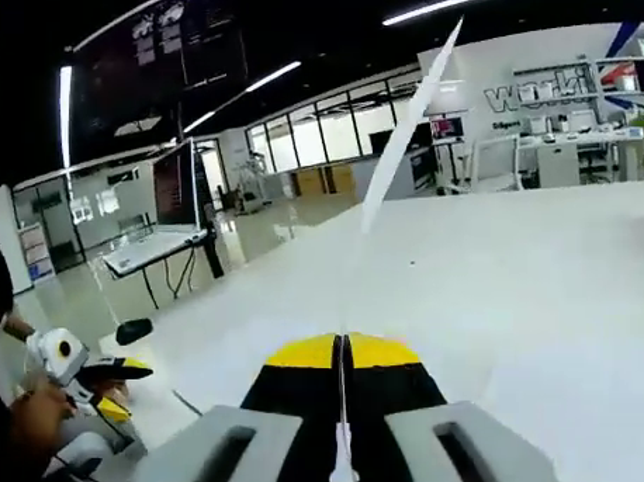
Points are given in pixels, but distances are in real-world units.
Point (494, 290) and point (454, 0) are 11.6 ft apart.
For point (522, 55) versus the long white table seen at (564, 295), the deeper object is point (522, 55).
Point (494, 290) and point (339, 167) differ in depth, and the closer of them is point (494, 290).
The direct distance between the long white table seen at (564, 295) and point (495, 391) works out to 0.7 ft.
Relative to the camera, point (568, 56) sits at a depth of 9.0 ft.
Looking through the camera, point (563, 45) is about 8.9 ft away.
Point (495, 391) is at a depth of 0.8 ft.
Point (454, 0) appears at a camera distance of 7.4 ft.
